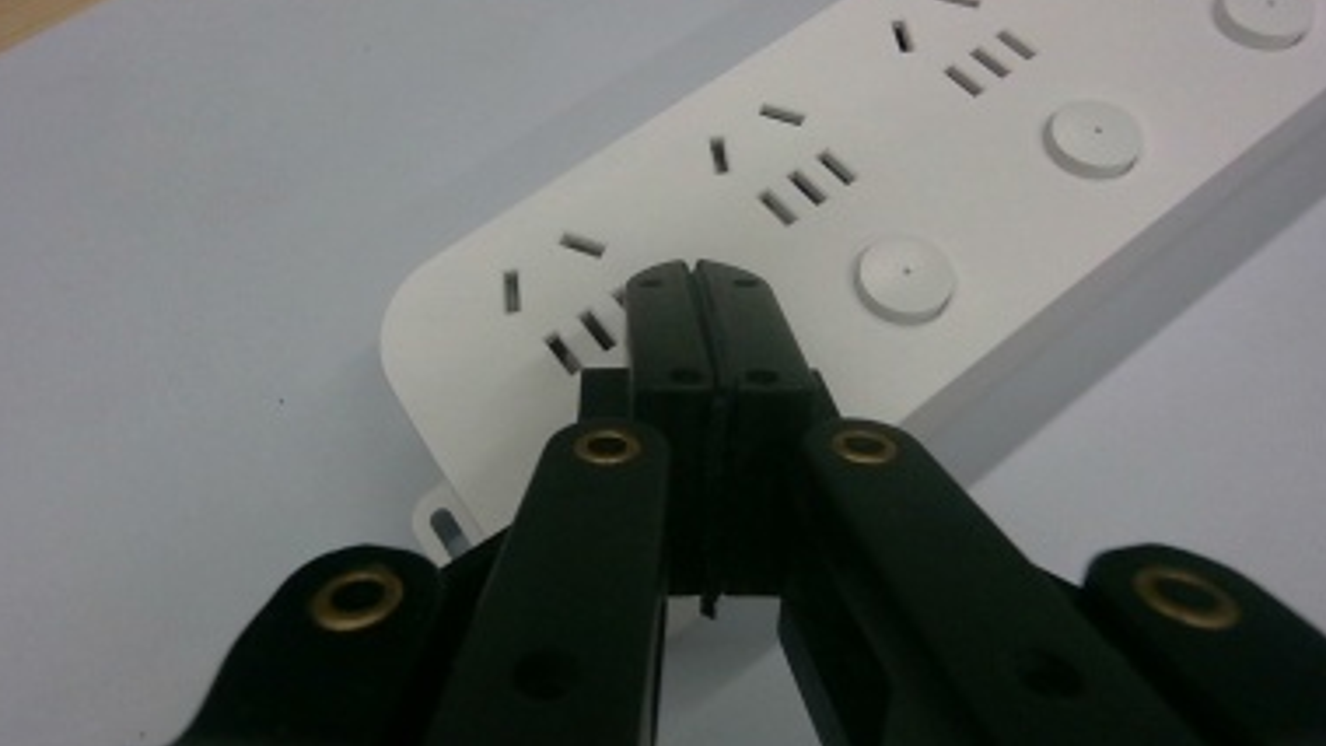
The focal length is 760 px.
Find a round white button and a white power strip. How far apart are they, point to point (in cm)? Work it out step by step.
Round white button: at (904, 271), depth ≈ 11.5 cm
White power strip: at (1002, 120), depth ≈ 12.7 cm
Offset across the image ≈ 3.4 cm
Depth offset = 12.7 - 11.5 = 1.2 cm
Distance = √(offset across the image² + depth offset²) = √(3.4² + 1.2²) = 3.6 cm
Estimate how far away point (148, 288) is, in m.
0.166
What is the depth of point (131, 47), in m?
0.199
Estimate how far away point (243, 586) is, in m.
0.137
